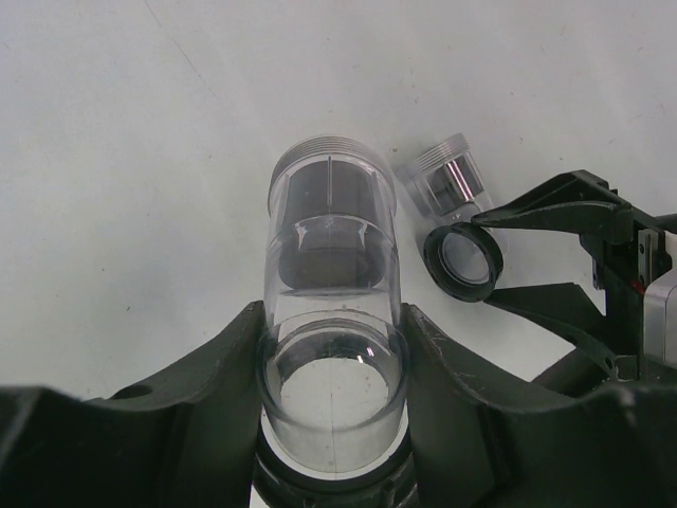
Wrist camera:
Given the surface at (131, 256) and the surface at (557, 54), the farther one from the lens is the surface at (557, 54).
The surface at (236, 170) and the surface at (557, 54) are 386 millimetres apart.
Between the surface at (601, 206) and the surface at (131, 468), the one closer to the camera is the surface at (131, 468).
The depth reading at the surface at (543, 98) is 442 millimetres.
